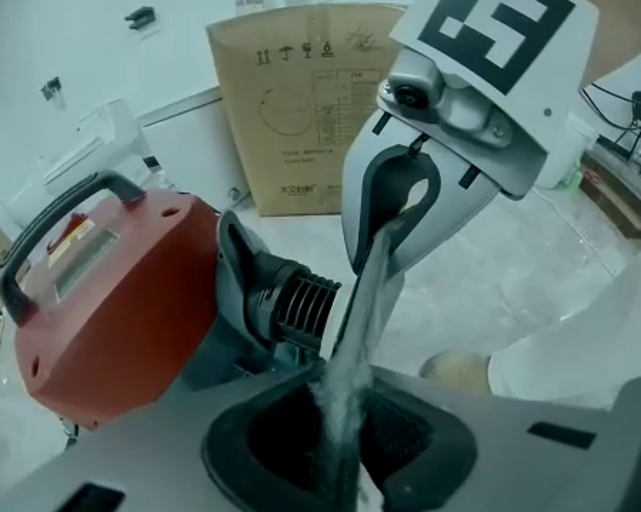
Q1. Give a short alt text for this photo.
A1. Robot gripper view with a red machine and a carton

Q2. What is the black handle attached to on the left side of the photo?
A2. The top of the red machine

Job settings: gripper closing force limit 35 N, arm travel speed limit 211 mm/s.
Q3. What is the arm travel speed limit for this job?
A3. 211 mm/s

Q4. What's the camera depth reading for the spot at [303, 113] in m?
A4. 0.531

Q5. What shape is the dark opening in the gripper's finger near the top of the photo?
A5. It is a rounded teardrop or loop shape.

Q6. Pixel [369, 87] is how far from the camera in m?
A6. 0.464

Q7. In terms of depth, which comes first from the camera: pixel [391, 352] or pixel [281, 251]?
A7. pixel [391, 352]

